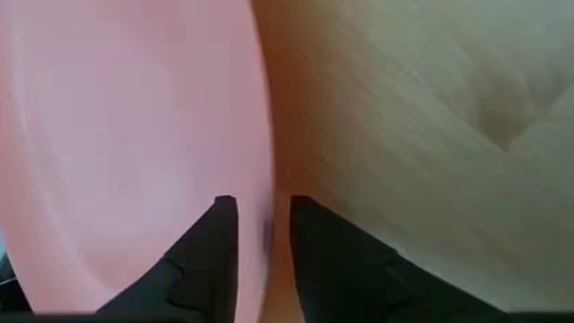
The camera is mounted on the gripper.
From where this photo was taken, how far away is point [279, 241]?
Options: 6.8 centimetres | 25.4 centimetres | 13.2 centimetres | 49.0 centimetres
Answer:
13.2 centimetres
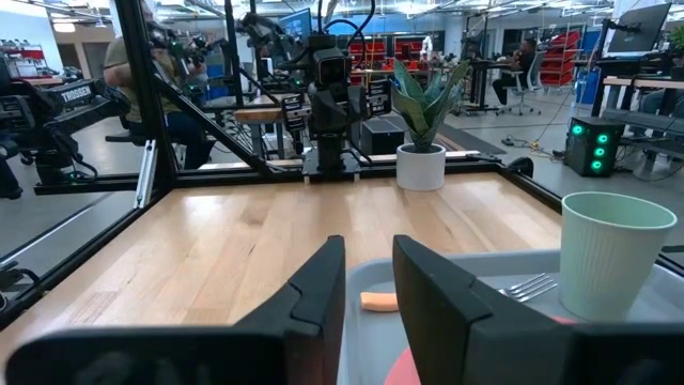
From where this photo was taken, how far away is point [82, 190]?
Options: 77.7 centimetres | 389.2 centimetres | 133.0 centimetres | 227.5 centimetres
Answer:
77.7 centimetres
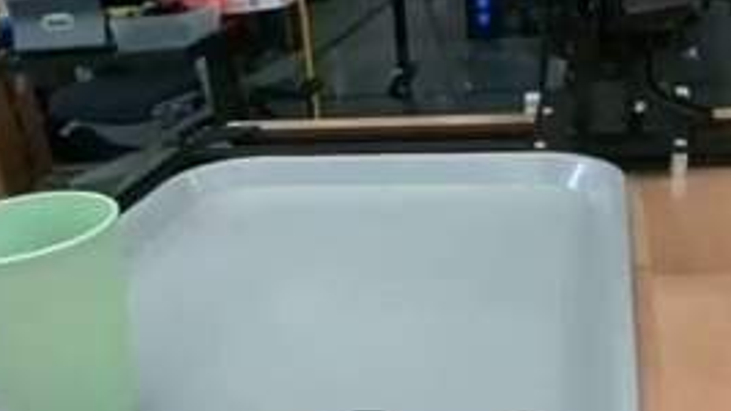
From where this photo was taken, how far away is point [674, 384]?
Options: 6.9 centimetres | 45.1 centimetres | 12.9 centimetres | 24.1 centimetres
Answer:
45.1 centimetres
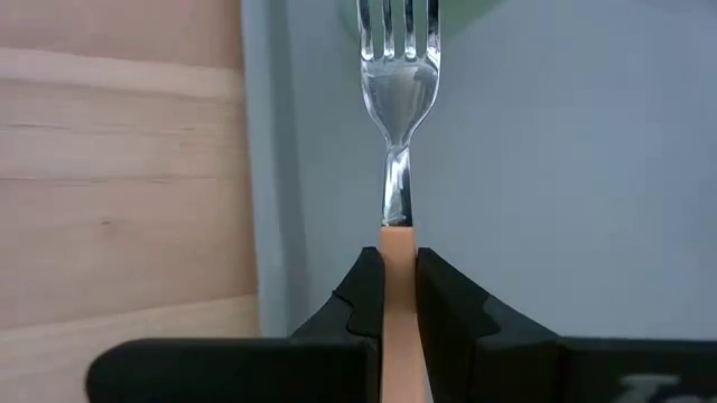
From where this photo was taken, how far away is point [573, 212]?
Options: 22.3 centimetres | 6.3 centimetres | 11.9 centimetres
Answer:
22.3 centimetres
